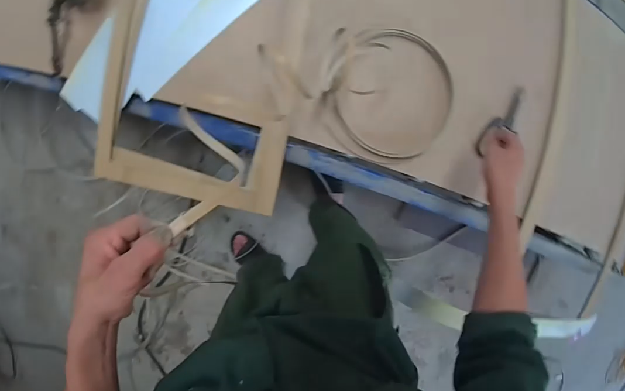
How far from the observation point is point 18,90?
1.147 metres

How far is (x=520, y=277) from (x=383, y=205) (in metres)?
0.930

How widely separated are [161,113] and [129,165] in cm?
13.6

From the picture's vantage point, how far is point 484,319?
0.422 metres

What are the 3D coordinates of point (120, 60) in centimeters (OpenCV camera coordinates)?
(-40.2, -29.5, 65.6)

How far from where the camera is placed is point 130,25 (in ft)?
2.111

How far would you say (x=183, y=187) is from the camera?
28.24 inches

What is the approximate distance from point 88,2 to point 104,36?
0.119 metres

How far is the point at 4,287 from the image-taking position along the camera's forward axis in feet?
4.777

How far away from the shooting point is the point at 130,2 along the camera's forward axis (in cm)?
62.8

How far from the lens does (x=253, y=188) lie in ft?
2.379

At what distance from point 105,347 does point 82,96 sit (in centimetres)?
62.2

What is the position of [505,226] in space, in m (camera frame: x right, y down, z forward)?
(0.280, 0.045, 0.461)

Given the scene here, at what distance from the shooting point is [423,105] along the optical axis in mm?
694

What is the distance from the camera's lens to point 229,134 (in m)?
0.726

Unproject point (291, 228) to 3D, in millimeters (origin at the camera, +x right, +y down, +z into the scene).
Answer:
(-80, 129, 1398)
